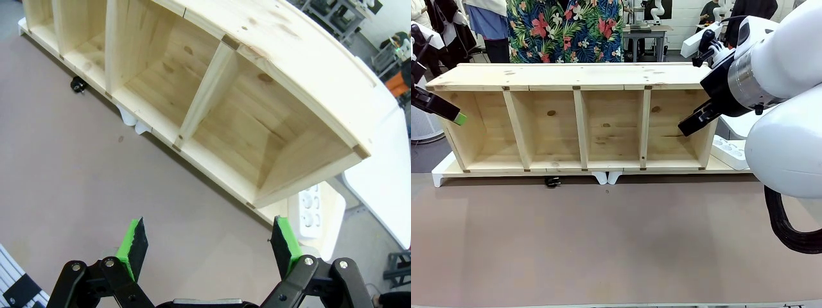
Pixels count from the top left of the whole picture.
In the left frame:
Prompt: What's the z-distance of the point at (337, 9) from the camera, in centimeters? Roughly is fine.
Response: Roughly 222 cm

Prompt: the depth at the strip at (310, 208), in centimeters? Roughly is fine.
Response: Roughly 48 cm

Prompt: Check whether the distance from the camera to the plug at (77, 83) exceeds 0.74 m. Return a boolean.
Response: False

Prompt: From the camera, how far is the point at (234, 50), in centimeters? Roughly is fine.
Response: Roughly 23 cm

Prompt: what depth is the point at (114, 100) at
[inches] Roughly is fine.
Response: Roughly 18 in

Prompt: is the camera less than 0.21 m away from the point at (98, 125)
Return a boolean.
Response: False

